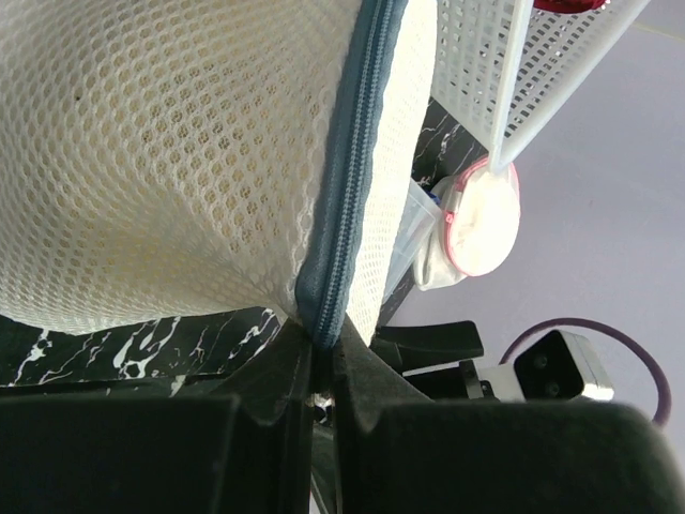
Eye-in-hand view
I'd like to know how much farther point (x=521, y=389) is than point (x=153, y=293) from where the camera is.
A. 14.2 cm
B. 29.2 cm
A.
Depth of point (x=594, y=183) from the viewer?
A. 76.4 cm
B. 37.4 cm
A.
What's the depth to point (x=337, y=144)?
A. 21.1 cm
B. 10.3 cm
C. 5.0 cm
B.
